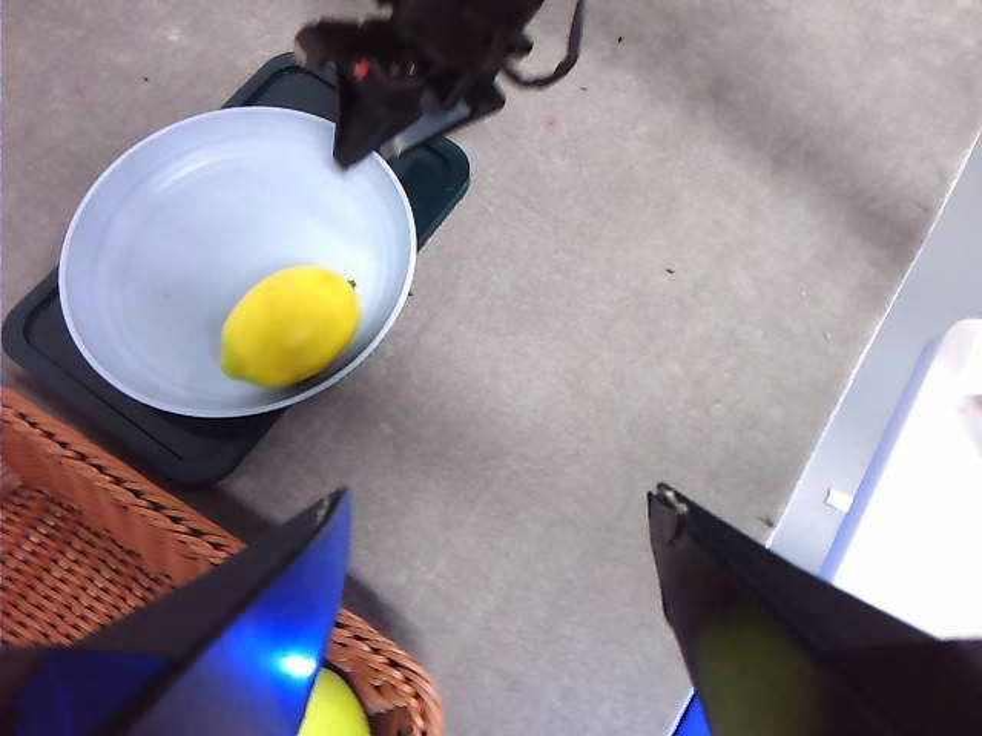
Of the two objects the yellow lemon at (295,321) and the brown wicker basket at (97,540), the closer one to the fingertips is the yellow lemon.
As seen in the photo, from the black rectangular tray at (192,451) the gripper is off to the right.
Vertical direction of the black rectangular tray at (192,451) from the yellow lemon in the frame: down
